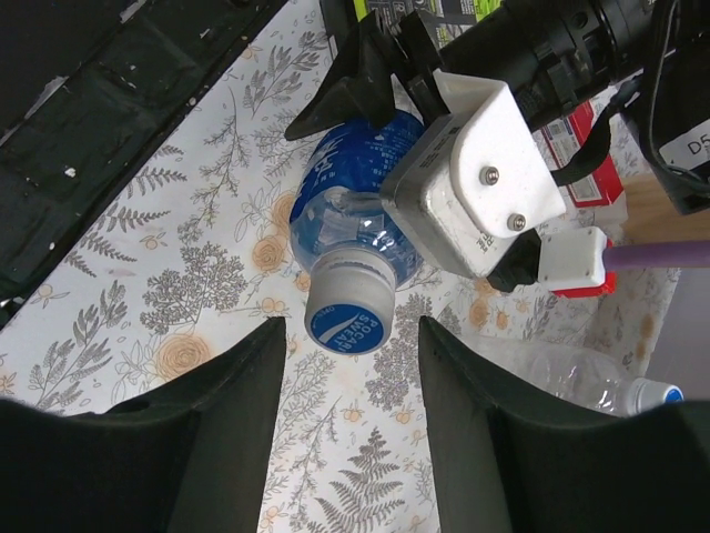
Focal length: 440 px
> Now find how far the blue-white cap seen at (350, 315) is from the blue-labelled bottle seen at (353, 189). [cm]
5.1 cm
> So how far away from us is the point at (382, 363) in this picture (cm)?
42.3 cm
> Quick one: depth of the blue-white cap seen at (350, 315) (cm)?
14.0 cm
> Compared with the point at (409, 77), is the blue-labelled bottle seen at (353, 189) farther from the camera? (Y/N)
N
